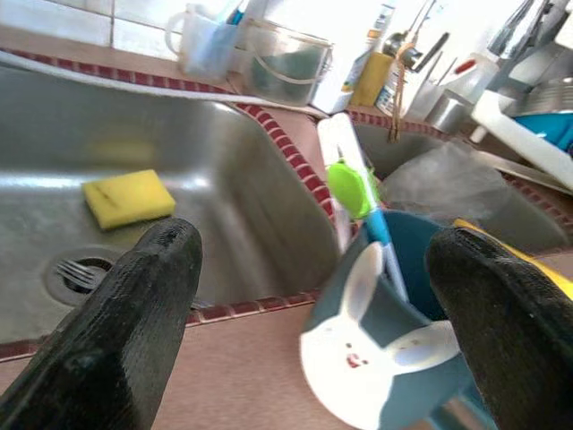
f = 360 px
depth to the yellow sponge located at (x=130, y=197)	45.3 centimeters
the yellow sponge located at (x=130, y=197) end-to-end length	9.5 centimeters
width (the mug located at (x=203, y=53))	9.3 centimeters
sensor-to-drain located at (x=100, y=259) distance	40.8 centimeters
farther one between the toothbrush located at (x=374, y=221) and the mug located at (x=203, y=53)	The mug
